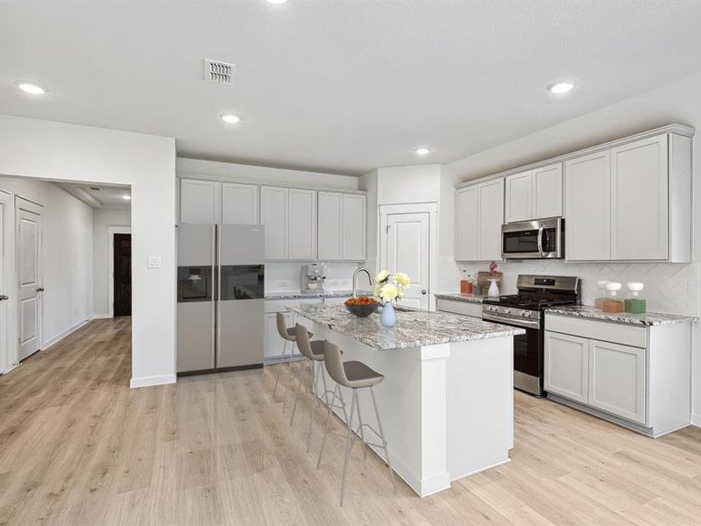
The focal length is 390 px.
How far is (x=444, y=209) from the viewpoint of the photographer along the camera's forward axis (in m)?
5.29

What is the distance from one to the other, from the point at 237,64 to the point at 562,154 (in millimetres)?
3251

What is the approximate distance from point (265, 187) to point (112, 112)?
6.56ft

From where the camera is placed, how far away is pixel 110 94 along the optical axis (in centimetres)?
319

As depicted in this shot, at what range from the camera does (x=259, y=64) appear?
270 centimetres

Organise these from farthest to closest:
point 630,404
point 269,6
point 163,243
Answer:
1. point 163,243
2. point 630,404
3. point 269,6

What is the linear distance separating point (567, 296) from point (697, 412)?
1.39m

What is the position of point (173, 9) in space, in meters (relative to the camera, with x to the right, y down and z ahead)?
(-0.94, -1.36, 2.12)

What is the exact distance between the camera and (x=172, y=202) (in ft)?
13.9

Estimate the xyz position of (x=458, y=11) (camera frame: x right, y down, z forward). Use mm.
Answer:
(583, -1349, 2096)

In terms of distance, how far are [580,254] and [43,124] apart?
17.2 ft

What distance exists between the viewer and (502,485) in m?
2.31

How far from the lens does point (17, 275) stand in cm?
498

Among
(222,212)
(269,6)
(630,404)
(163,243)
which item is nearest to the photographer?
(269,6)

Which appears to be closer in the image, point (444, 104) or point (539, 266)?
point (444, 104)

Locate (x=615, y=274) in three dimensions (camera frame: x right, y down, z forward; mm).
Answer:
(2517, 111, 3678)

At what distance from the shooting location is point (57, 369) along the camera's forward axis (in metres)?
4.78

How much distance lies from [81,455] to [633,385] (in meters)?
4.03

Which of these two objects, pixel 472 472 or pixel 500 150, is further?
pixel 500 150

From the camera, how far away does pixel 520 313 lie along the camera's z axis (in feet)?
12.7

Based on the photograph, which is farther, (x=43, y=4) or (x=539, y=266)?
(x=539, y=266)

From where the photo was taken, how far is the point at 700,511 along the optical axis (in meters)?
2.04

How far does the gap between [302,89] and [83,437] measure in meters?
3.13
